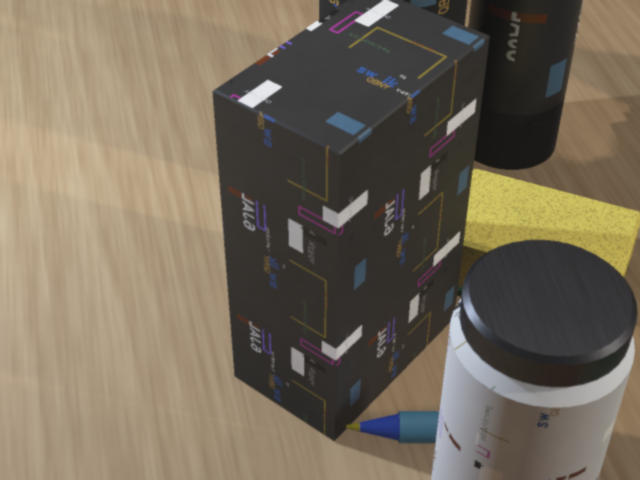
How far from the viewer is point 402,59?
43.2 centimetres

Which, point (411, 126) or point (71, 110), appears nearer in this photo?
point (411, 126)

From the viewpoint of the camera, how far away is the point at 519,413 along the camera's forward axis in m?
0.362

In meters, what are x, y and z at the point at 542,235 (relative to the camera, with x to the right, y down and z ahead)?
(0.111, -0.002, 0.549)

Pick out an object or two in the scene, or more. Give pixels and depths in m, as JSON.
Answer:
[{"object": "jar", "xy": [534, 365], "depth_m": 0.348}]

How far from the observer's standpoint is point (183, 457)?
49.8cm

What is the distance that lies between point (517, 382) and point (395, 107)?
0.114m

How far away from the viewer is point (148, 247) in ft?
1.962

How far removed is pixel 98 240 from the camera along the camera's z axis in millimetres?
602

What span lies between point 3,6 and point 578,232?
449 millimetres

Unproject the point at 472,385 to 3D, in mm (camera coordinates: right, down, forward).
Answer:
(51, 49, 369)

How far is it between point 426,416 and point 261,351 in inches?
3.15

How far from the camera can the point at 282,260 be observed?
1.474 feet

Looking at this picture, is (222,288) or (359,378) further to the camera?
(222,288)

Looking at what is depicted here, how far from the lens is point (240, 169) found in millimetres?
433

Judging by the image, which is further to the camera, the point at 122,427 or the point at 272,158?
the point at 122,427

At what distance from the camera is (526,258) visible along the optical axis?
1.241 ft

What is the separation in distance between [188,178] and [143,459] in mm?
197
